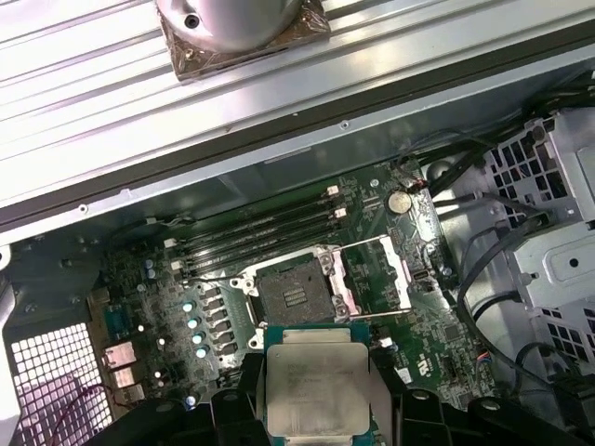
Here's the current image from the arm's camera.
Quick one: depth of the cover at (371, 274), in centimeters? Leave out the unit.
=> 32.6
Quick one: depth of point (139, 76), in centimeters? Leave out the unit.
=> 36.9
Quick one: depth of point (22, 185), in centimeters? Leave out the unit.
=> 35.9
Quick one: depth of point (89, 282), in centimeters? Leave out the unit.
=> 27.6
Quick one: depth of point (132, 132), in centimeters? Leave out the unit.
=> 36.4
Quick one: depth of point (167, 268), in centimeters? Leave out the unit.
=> 33.0
